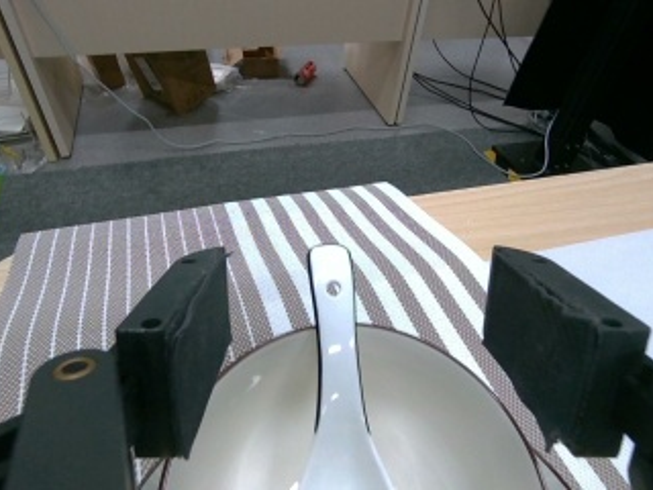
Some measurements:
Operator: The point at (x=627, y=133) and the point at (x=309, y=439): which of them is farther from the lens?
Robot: point at (x=627, y=133)
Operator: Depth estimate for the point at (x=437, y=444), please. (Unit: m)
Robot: 0.17
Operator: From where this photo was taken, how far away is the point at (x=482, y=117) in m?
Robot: 1.87
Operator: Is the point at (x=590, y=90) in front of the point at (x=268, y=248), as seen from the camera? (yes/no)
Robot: No.
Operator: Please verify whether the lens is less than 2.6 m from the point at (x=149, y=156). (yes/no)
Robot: Yes.
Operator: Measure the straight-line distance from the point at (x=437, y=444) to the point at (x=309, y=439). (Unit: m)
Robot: 0.05
